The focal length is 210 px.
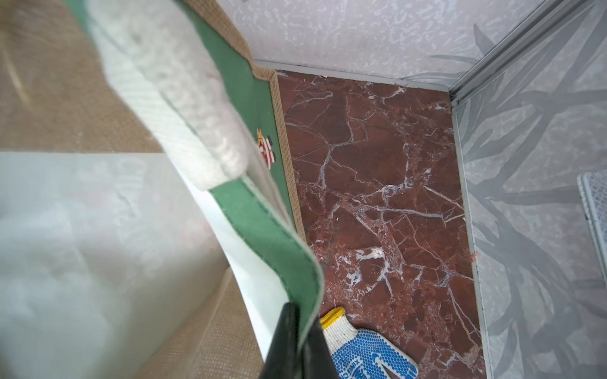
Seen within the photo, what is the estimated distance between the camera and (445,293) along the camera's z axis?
1.207 ft

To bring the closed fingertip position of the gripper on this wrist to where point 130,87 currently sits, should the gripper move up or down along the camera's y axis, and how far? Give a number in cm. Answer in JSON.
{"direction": "up", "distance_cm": 7.5}

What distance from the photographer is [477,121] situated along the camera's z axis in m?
0.462

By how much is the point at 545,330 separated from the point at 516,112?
1.104 feet

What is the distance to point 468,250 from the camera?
0.390 metres

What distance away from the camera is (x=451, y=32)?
38.6cm

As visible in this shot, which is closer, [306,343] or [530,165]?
[306,343]

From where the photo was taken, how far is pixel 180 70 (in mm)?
54

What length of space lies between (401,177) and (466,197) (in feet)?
0.466

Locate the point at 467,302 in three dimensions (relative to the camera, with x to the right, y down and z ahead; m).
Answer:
(0.297, 0.180, 0.368)

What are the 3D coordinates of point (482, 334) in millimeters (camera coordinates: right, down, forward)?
(316, 228, 360)

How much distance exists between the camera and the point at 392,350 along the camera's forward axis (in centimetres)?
33.4

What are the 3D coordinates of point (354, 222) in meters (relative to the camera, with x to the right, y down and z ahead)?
(0.104, 0.053, 0.381)

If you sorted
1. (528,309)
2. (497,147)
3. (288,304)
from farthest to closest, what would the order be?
(497,147) > (528,309) > (288,304)

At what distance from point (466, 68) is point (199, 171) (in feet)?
1.953

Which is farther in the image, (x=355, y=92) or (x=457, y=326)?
(x=355, y=92)

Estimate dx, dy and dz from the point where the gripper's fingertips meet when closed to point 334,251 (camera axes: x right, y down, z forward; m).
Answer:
(0.064, 0.047, 0.270)

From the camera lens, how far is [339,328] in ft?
1.090

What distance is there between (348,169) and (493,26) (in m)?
0.338

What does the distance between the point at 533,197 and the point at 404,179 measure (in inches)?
7.71

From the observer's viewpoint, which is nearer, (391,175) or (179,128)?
(179,128)

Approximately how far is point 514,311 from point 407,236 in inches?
8.20

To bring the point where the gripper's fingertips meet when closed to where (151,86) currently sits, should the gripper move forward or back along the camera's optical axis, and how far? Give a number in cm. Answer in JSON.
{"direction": "back", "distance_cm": 4.2}

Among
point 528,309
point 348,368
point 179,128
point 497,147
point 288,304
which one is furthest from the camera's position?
point 497,147

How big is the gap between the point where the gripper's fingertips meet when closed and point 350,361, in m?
0.312

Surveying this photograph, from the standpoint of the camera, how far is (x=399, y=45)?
16.41 inches

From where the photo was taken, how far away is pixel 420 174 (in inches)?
16.41
